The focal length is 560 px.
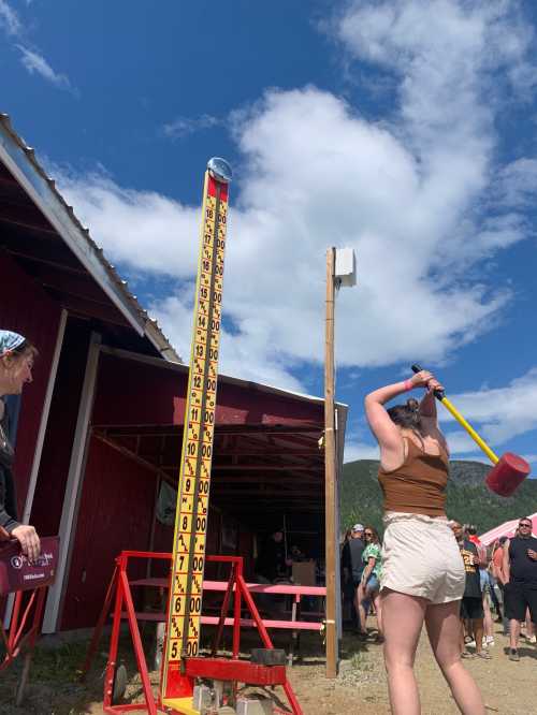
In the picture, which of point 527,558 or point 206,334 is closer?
point 206,334

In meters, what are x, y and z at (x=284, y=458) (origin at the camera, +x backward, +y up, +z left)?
(-10.02, -1.80, -0.28)

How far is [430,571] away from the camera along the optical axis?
8.18 ft

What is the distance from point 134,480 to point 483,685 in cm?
553

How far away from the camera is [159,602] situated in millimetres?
7863

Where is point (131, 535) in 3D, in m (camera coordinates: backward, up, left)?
(-8.73, -2.75, 2.12)

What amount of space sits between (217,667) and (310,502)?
1180 cm

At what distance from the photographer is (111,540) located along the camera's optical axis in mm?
8008

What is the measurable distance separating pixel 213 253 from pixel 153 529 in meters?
5.68

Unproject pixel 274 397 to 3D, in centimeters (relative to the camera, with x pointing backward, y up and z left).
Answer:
(-714, -51, -7)

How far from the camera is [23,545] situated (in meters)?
2.18

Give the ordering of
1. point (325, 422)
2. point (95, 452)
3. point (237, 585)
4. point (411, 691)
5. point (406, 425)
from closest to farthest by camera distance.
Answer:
1. point (411, 691)
2. point (406, 425)
3. point (237, 585)
4. point (325, 422)
5. point (95, 452)

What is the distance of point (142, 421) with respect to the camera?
7184mm

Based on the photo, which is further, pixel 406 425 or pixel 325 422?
pixel 325 422

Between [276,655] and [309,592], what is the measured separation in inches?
132

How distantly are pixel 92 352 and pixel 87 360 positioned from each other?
0.12 metres

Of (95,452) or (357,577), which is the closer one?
(95,452)

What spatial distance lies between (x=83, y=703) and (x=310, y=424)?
3.79 m

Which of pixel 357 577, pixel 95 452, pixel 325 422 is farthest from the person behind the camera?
pixel 357 577

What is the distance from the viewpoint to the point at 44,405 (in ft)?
21.2

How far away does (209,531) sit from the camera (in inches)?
577

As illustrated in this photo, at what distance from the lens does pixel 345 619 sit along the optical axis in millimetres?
11172

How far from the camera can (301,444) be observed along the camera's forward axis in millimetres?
8688
